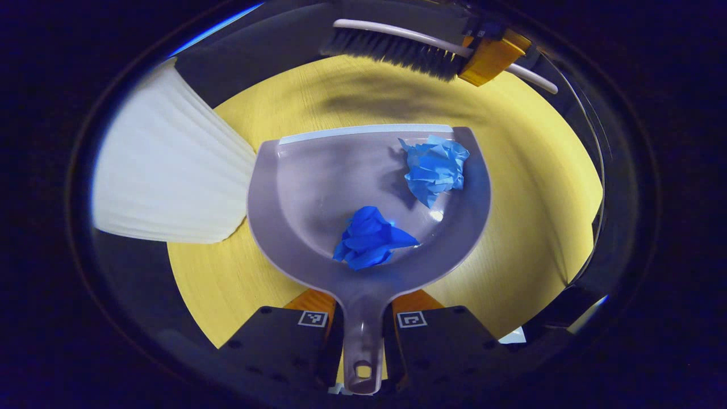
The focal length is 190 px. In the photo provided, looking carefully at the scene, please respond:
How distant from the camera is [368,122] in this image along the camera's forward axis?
0.675ft

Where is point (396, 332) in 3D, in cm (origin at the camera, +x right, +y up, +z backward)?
(1.5, -6.3, -6.2)

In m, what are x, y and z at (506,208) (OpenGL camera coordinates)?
(0.170, -0.001, -0.165)

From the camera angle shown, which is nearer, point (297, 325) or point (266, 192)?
point (297, 325)

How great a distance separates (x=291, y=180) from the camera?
0.152 meters

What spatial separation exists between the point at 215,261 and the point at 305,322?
203 millimetres

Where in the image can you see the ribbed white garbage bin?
(164,182)

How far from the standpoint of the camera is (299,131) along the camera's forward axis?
210mm

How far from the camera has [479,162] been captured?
0.123 m

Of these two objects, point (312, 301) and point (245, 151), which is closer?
point (312, 301)

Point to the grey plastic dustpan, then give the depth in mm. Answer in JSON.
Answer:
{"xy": [295, 187], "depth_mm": 152}

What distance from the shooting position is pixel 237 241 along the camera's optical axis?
179mm

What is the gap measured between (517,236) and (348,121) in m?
0.266

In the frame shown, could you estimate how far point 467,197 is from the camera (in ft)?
0.431

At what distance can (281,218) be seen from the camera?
0.143m

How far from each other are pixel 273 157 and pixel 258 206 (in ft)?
0.177

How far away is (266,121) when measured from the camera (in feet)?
0.739

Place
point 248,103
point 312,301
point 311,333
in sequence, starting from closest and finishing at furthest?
point 311,333
point 312,301
point 248,103

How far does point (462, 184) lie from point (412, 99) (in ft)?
0.586
